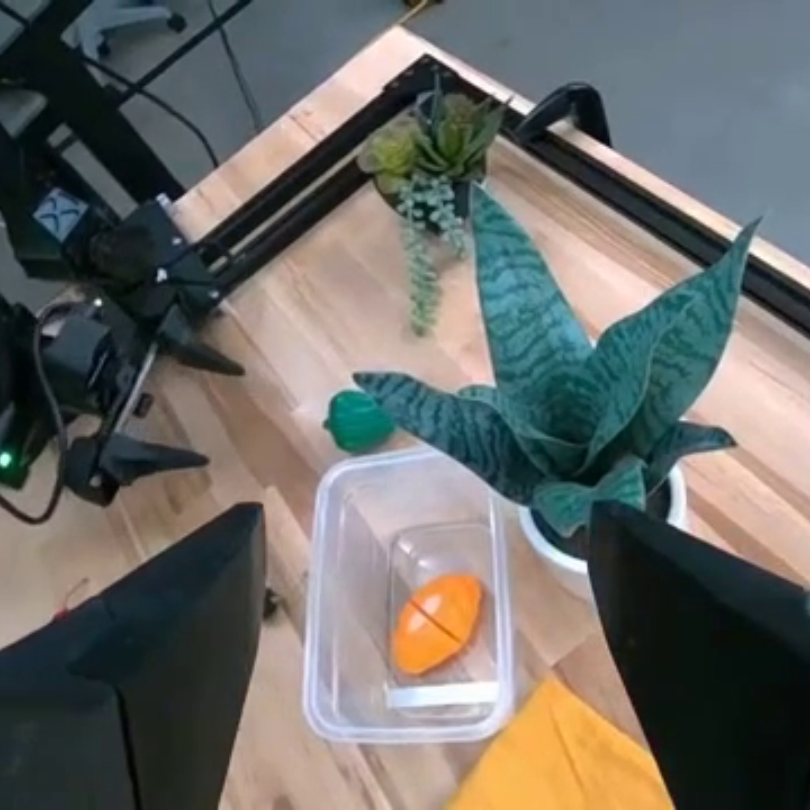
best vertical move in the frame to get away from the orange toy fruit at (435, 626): up
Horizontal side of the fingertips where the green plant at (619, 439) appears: right
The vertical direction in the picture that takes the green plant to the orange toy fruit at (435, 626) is down.
